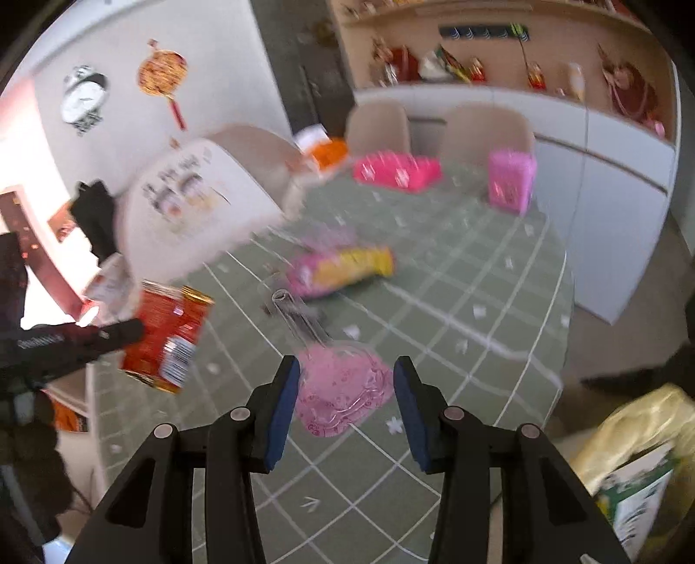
Query: Distance between the pink plastic wrapper at pixel (343, 391) and point (371, 328) please
Result: 160 mm
Query: Which is nearest the camera out of the pink plastic wrapper at pixel (343, 391) and point (322, 198)?
Result: the pink plastic wrapper at pixel (343, 391)
Query: how far away is point (511, 146) from the camera in this shot
Result: 667 mm
Query: Point (368, 288) closer than 500 mm to the lens? Yes or no?
Result: yes
Query: What's the depth to point (555, 361)?
Result: 193 mm
